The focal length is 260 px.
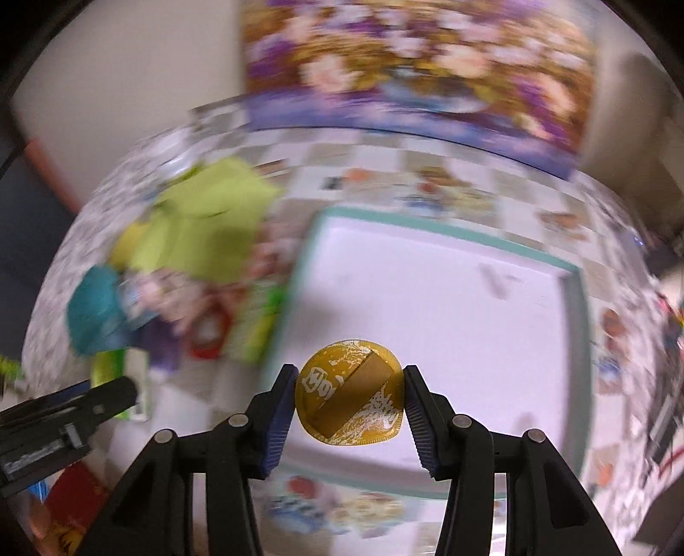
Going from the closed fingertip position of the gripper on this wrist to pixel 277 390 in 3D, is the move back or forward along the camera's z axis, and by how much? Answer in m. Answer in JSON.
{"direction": "back", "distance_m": 0.036}

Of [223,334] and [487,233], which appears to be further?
[487,233]

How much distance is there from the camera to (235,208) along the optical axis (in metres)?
0.210

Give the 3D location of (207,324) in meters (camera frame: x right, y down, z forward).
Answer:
(-0.134, 0.023, 0.229)

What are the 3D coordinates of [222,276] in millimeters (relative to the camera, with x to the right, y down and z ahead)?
(-109, -22, 213)

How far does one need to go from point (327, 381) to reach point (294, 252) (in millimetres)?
189

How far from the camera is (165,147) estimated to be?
0.230 metres

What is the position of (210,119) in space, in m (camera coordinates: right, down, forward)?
(-0.298, -0.400, 0.416)

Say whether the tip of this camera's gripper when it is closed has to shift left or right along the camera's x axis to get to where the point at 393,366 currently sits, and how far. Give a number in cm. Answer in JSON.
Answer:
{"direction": "right", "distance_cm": 1.9}

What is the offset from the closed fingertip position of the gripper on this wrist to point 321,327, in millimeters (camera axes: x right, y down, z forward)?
(-23, -13, 101)

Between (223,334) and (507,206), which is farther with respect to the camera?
(507,206)

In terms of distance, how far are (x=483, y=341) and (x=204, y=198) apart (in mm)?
279

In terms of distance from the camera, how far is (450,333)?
0.221 meters

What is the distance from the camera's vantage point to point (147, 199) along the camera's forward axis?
34.3cm

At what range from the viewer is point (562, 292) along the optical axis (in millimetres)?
227

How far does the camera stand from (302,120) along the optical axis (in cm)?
36.7

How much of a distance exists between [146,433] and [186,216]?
22.5 cm

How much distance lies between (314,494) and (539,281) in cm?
30.8

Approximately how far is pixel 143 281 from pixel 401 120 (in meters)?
0.409

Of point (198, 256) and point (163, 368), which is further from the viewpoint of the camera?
point (163, 368)

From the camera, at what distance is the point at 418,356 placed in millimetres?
214

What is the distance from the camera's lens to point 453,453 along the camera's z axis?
0.064 meters

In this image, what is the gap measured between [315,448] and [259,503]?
0.253 feet

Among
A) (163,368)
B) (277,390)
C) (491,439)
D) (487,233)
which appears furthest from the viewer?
(487,233)

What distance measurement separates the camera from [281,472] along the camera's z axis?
0.595ft

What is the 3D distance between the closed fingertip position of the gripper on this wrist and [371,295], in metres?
0.120

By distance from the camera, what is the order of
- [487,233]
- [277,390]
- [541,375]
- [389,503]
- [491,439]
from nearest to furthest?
[491,439], [277,390], [389,503], [541,375], [487,233]
